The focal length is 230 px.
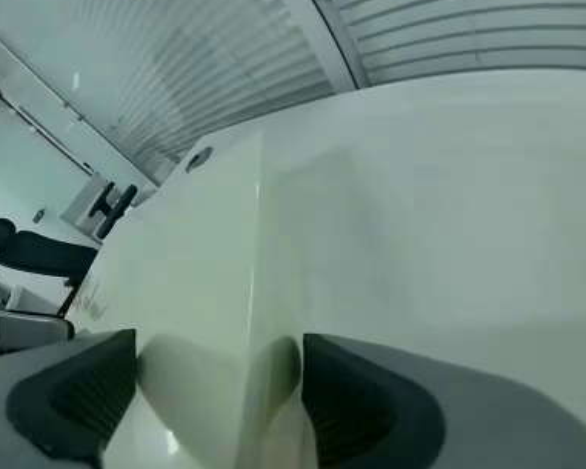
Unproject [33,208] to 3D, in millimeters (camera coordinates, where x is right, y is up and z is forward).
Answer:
(-2847, 239, 1541)

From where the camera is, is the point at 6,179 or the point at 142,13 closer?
the point at 142,13

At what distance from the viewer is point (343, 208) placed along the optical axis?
0.640 feet

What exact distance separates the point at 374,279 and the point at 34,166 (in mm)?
3260

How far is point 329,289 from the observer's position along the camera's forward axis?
163 millimetres

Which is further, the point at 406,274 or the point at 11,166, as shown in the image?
the point at 11,166

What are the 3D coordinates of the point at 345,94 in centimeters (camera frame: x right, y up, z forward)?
(7.7, 17.9, 28.5)

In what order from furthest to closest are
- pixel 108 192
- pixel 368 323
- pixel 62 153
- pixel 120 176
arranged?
pixel 62 153, pixel 120 176, pixel 108 192, pixel 368 323

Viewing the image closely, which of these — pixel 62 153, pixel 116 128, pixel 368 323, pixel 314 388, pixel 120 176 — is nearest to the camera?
pixel 314 388

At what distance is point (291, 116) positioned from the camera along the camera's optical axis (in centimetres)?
31.8

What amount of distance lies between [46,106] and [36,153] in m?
1.679

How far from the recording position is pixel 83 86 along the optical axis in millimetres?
485

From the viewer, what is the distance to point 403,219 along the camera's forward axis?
0.547ft

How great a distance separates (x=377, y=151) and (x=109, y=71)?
68.2 centimetres

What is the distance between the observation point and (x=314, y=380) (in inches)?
3.08

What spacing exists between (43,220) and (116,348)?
3.150 meters

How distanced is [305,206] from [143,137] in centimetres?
77.3

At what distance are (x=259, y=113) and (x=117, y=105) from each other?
53.8 cm

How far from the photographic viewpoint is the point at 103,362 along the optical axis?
0.051 meters

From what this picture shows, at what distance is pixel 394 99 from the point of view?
9.29 inches

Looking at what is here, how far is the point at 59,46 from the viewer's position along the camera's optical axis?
32.6 cm

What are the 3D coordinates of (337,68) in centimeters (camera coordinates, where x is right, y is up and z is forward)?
(7.0, 21.0, 27.0)
